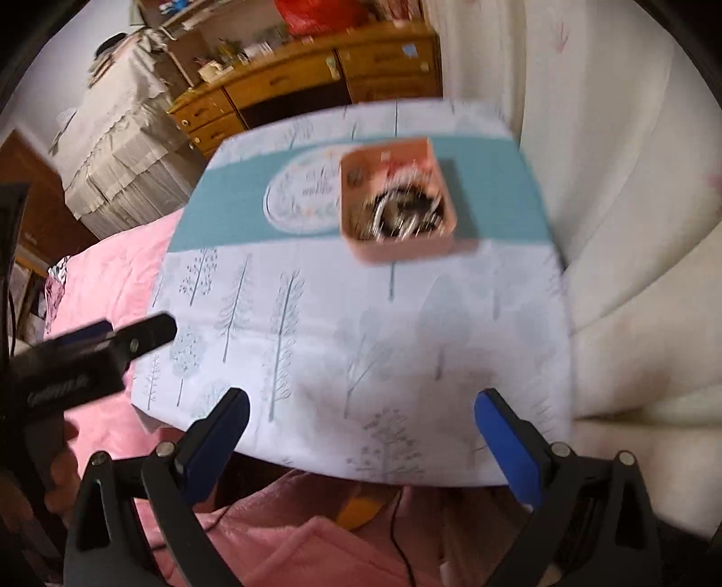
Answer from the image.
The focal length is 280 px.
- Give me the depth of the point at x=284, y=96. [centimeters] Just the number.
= 83.0
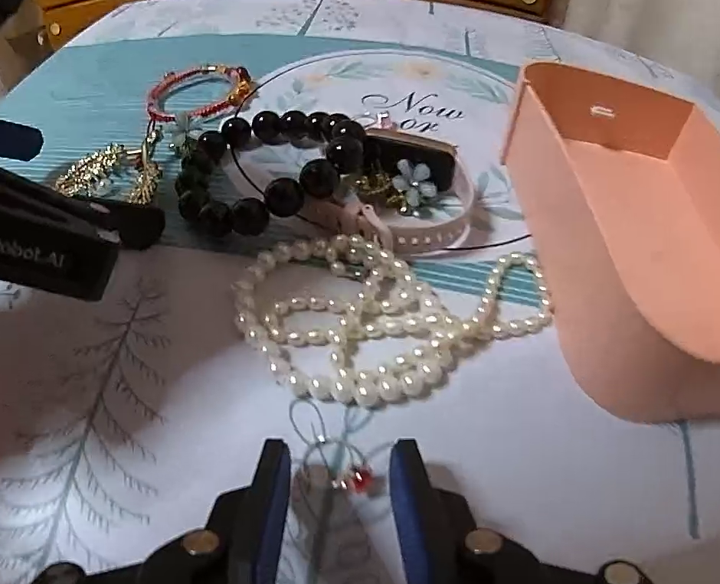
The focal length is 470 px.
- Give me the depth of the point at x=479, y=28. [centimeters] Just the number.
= 35.7
